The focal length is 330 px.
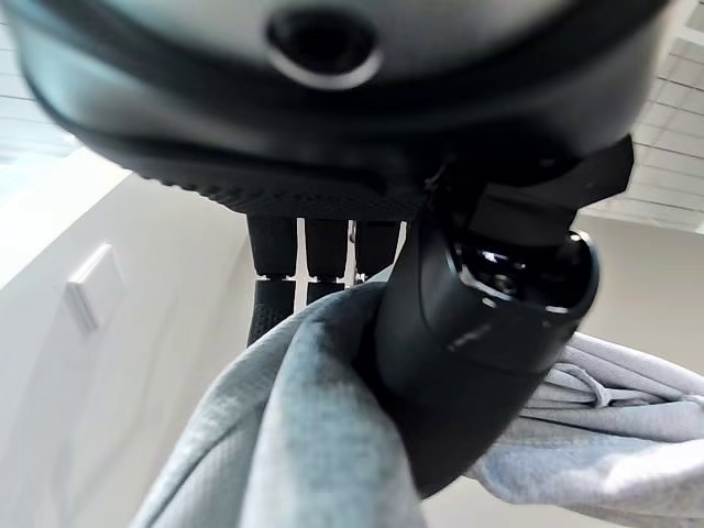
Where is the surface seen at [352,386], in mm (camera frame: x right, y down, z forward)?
(-3, 24, 72)

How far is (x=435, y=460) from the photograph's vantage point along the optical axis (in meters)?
0.079

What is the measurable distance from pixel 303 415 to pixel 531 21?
7.3 cm

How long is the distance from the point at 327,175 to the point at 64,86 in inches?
1.59

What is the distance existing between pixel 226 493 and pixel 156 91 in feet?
0.229

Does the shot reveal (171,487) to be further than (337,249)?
No

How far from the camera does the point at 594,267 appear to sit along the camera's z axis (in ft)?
0.207

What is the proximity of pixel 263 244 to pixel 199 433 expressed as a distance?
7.6cm

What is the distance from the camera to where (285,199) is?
78 mm

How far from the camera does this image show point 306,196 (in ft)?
0.245

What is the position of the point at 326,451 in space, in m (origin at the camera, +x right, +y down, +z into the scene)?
(-0.007, 0.030, 0.057)

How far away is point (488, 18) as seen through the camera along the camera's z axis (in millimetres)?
43

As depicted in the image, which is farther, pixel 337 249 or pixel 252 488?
pixel 337 249

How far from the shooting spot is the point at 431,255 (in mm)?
64

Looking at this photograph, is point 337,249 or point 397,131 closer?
point 397,131

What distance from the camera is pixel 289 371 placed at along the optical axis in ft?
0.249

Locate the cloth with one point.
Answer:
(296, 439)

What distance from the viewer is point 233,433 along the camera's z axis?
0.236 ft
